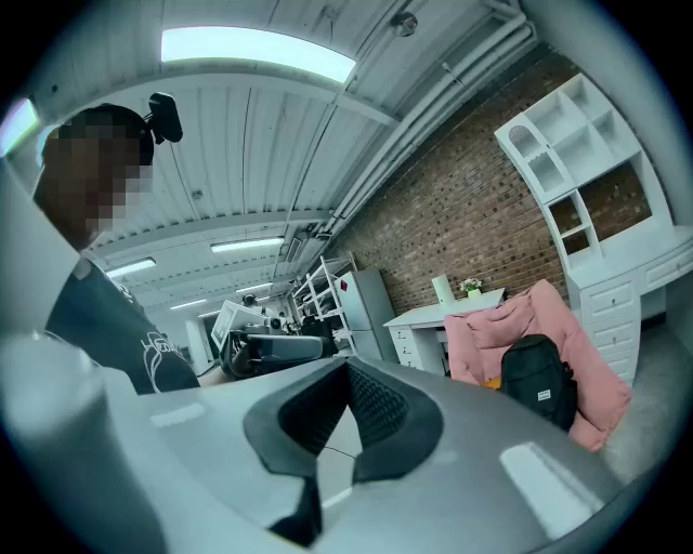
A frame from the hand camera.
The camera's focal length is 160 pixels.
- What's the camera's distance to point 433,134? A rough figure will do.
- 1.3 m
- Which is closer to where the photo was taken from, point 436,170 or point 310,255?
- point 436,170
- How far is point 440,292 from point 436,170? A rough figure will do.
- 1.3 m
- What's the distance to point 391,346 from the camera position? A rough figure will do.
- 2.0 m
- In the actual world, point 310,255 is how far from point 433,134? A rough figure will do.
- 3.2 m
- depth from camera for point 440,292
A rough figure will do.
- 1.4 m
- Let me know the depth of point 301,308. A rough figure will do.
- 3.9 m
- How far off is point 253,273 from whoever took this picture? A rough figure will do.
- 3.7 m
